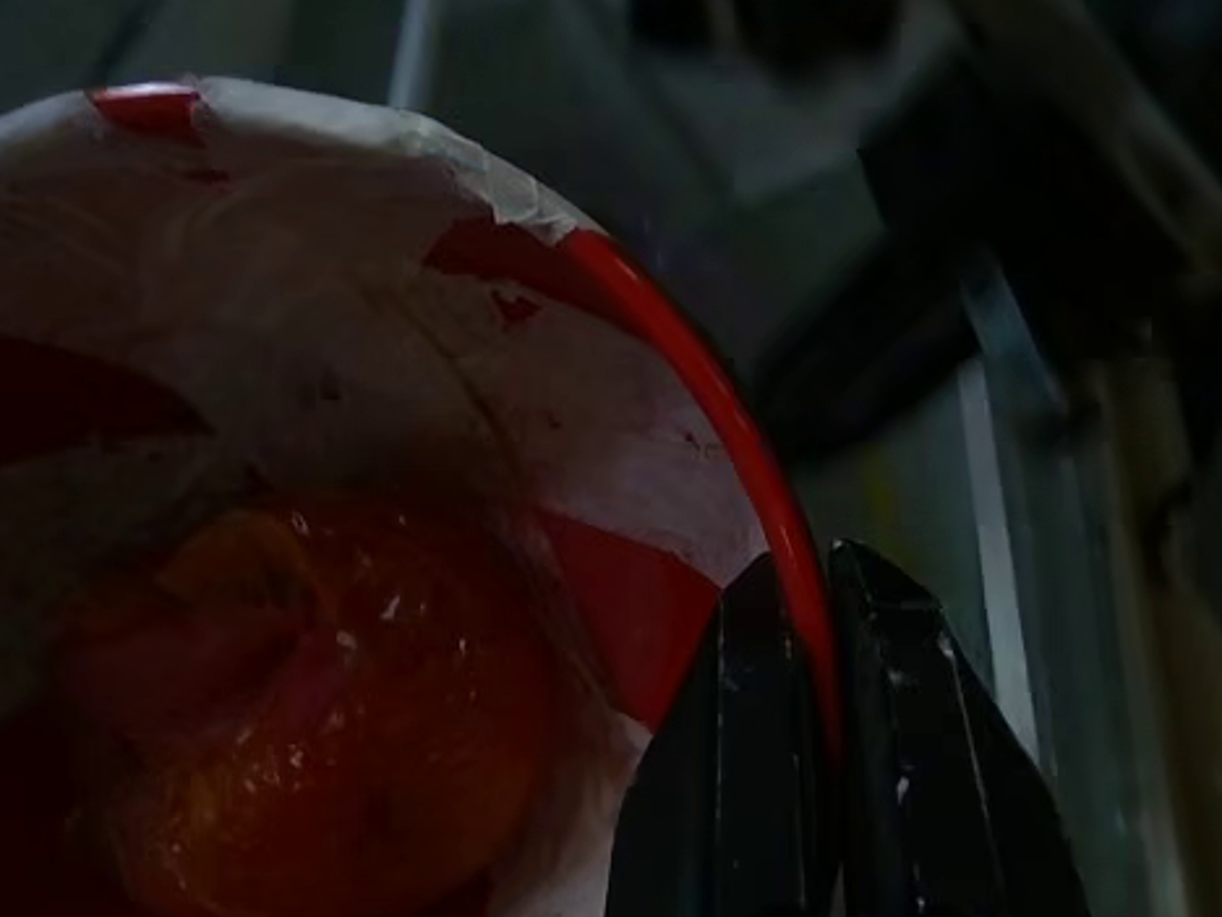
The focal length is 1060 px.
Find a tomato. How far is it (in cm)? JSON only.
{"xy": [306, 717], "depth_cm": 13.0}
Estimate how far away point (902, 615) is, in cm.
8.4
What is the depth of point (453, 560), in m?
0.139
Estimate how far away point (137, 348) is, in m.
0.132
